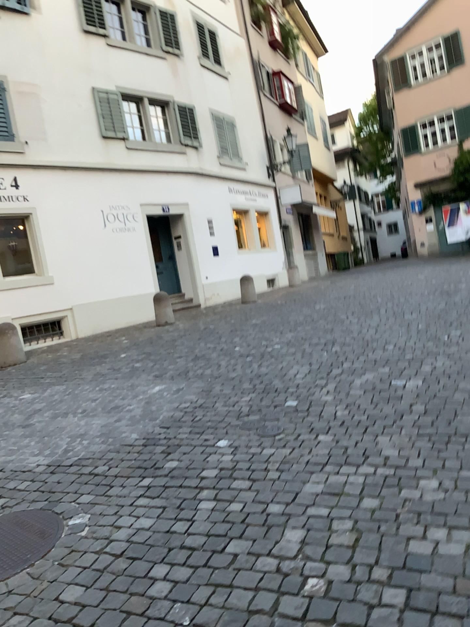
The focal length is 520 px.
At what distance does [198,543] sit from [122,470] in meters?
1.14

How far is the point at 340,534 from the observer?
2344 millimetres

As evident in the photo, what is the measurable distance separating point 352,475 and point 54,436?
2582mm

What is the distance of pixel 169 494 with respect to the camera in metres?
2.99

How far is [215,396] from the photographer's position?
4605mm

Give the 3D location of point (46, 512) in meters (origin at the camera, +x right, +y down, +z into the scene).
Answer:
(-1.10, 1.20, 3.07)

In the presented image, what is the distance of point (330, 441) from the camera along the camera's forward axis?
10.9 ft

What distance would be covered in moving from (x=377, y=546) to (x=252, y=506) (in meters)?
0.70

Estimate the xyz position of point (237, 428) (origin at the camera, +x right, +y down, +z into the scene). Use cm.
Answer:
(3, 89, 381)

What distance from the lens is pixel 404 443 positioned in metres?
3.11

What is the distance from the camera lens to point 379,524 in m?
2.37

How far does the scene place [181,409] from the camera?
4465 mm

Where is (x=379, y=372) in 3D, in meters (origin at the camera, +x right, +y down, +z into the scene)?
(1.18, 0.53, 4.25)

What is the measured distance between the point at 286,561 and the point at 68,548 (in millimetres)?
1131

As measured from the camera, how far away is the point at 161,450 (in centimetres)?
366

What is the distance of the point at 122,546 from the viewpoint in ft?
8.40
